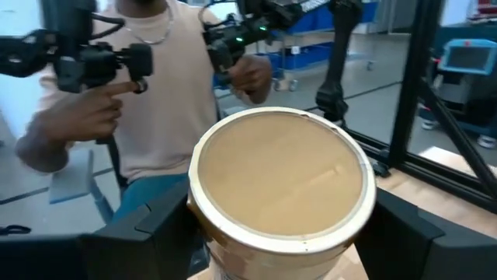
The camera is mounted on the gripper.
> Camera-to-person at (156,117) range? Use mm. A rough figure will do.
about 693 millimeters
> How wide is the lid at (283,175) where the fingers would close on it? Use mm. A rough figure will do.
about 57 millimeters
